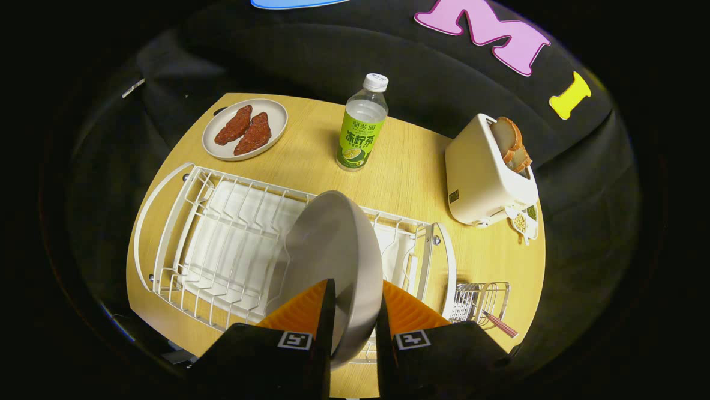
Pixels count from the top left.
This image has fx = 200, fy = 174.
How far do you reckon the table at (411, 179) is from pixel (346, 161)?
140mm.
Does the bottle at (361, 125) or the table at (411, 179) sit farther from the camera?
The table.
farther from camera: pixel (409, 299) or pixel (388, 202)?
Pixel (388, 202).
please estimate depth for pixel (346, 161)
335mm.
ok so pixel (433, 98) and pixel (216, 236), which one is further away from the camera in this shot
Pixel (433, 98).
